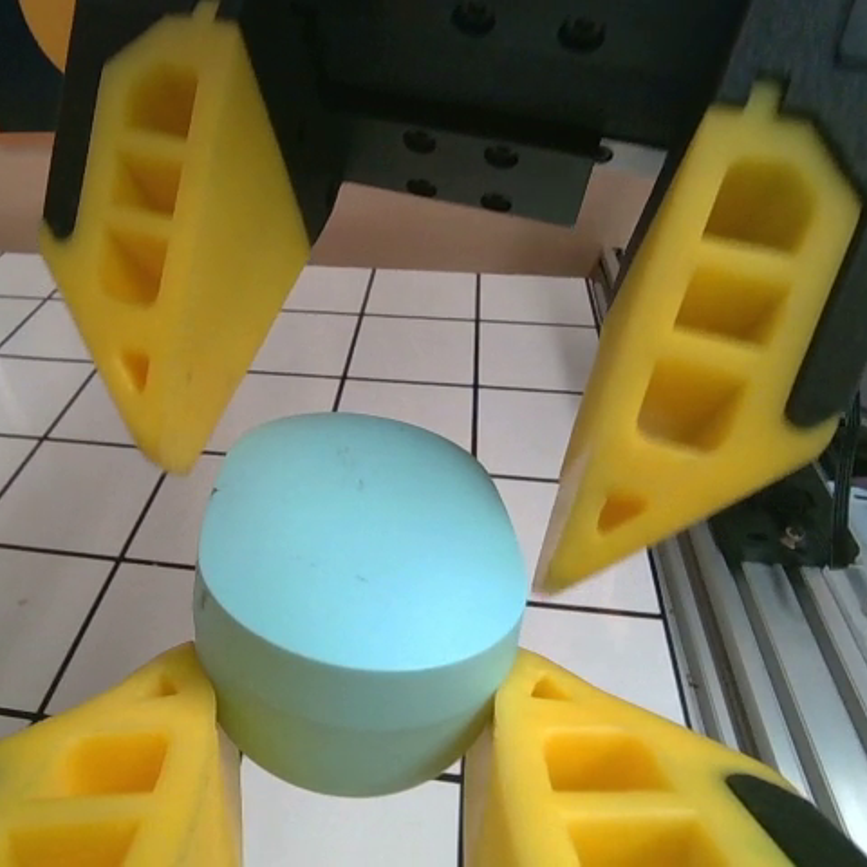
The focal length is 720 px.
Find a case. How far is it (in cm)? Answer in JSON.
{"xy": [358, 560], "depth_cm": 7.6}
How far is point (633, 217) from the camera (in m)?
0.70
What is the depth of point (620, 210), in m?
0.69
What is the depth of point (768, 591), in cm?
37.9
